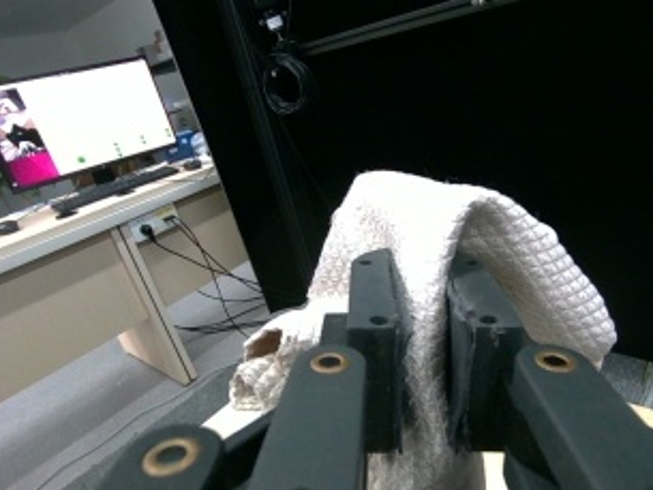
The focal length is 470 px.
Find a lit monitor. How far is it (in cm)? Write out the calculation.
Location: (67, 120)
Edges: (56, 74), (83, 171)
Size in the image = √((83 - 56)² + (171 - 74)²) = 101 px
Actual size ≈ 34.7 cm
Depth = focal length · actual size / size in the image = 470 · 34.7 / 101 = 161.5 cm
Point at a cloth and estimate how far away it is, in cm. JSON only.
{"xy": [427, 238], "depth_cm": 9.7}
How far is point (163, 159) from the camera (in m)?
1.99
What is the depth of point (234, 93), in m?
1.44
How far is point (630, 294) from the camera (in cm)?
110.7
